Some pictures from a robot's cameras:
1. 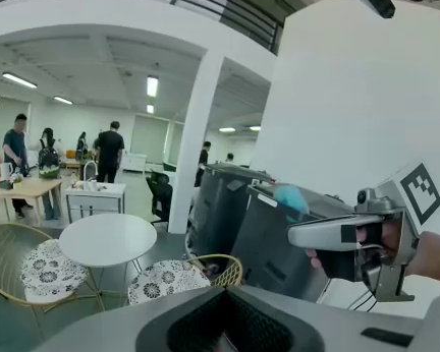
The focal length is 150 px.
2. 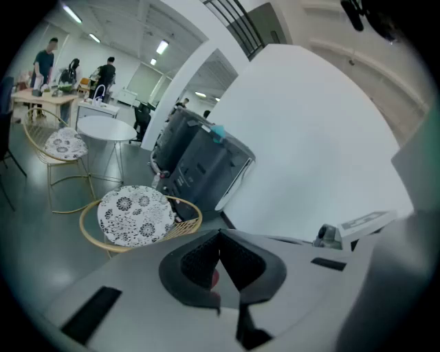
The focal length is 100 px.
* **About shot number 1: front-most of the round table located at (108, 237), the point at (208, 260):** the round table located at (108, 237)
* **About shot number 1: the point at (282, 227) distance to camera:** 0.66 metres
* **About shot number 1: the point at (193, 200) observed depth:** 2.12 metres
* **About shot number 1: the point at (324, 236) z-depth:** 0.12 metres
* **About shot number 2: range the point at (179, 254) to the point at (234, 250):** 0.05 metres
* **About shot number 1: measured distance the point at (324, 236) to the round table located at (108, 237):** 0.86 metres
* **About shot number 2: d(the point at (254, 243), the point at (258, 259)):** 0.02 metres
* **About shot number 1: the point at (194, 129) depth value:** 1.91 metres
